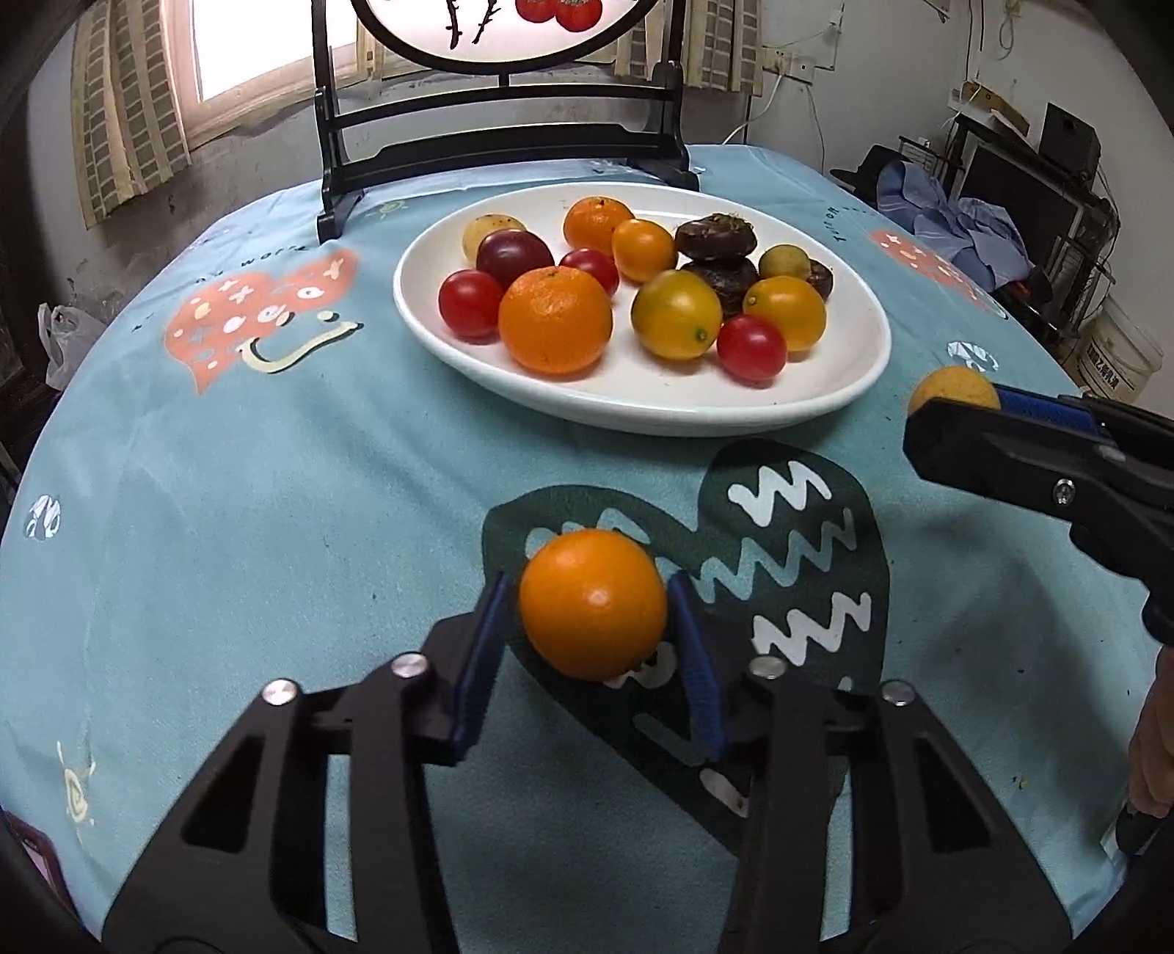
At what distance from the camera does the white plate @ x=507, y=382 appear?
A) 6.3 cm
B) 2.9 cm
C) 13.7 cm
C
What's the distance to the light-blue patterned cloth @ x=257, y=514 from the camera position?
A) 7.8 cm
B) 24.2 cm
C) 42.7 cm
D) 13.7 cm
D
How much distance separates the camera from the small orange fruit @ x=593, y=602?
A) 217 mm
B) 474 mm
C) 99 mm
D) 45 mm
C
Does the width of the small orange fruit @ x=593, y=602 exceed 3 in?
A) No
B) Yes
A
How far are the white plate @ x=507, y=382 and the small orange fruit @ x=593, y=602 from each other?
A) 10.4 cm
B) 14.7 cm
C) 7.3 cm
C
